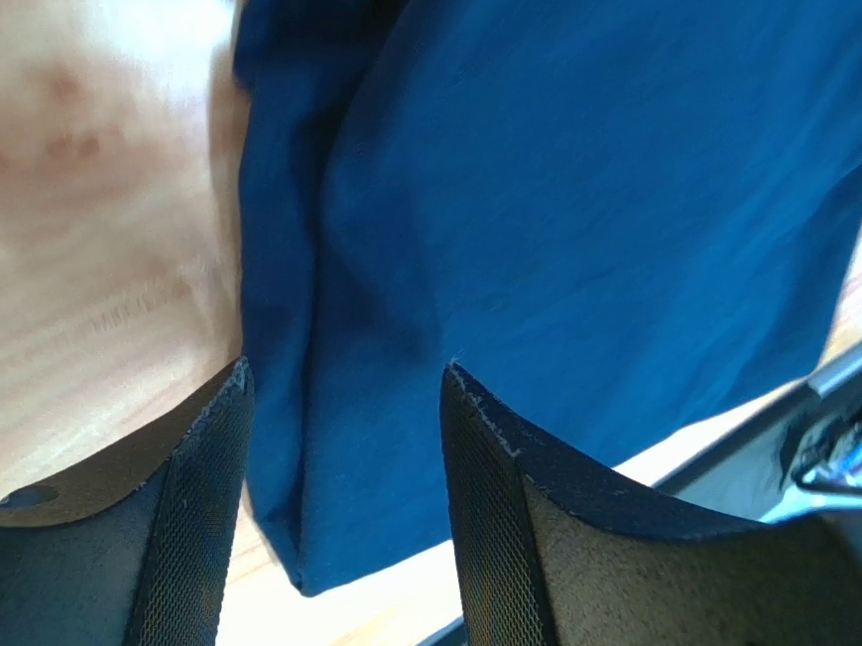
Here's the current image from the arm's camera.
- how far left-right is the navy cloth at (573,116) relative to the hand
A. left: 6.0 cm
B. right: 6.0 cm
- B. right: 6.0 cm
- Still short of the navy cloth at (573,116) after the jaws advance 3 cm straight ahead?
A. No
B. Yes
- B. Yes
